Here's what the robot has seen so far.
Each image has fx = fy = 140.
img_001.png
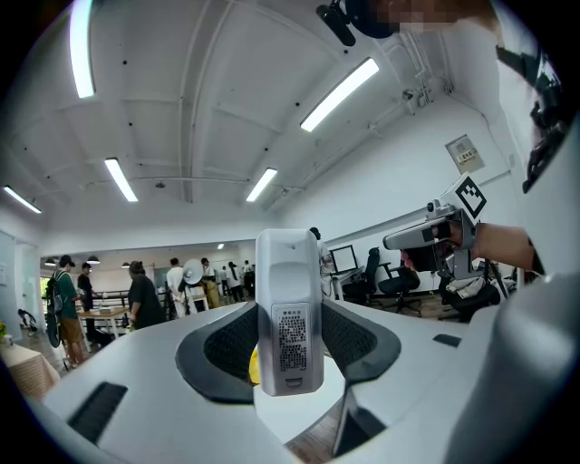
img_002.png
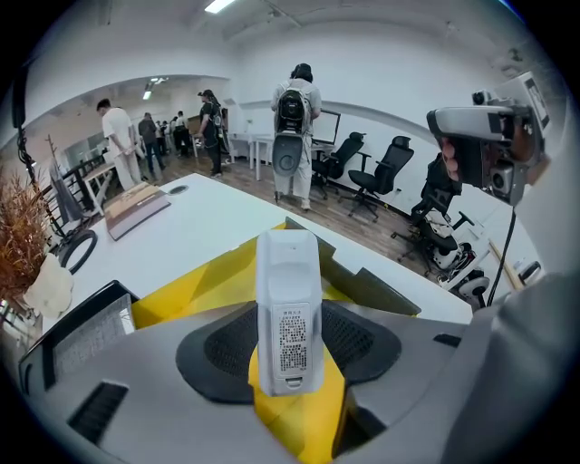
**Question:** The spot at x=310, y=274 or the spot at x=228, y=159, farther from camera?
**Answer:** spot at x=228, y=159

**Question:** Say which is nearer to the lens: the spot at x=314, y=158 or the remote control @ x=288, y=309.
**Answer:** remote control @ x=288, y=309

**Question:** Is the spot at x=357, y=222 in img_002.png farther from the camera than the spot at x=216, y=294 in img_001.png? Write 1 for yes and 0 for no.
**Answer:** 0

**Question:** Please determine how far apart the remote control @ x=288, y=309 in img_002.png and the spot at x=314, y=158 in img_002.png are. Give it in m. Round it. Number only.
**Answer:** 2.6

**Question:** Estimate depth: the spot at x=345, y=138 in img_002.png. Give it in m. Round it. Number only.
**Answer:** 2.0

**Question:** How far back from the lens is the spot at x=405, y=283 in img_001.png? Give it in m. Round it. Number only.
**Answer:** 1.4

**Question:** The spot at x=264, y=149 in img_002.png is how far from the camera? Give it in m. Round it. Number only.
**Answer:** 2.8

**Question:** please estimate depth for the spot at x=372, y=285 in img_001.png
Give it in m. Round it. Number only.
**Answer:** 2.1

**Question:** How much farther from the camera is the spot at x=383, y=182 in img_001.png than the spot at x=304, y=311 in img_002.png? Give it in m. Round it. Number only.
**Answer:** 2.0

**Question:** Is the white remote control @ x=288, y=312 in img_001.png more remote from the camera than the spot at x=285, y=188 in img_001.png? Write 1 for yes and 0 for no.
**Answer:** 0

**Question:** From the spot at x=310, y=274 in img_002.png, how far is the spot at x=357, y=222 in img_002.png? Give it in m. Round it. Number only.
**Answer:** 1.8

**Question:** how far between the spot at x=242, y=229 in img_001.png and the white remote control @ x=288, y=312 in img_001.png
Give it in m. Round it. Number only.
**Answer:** 4.3

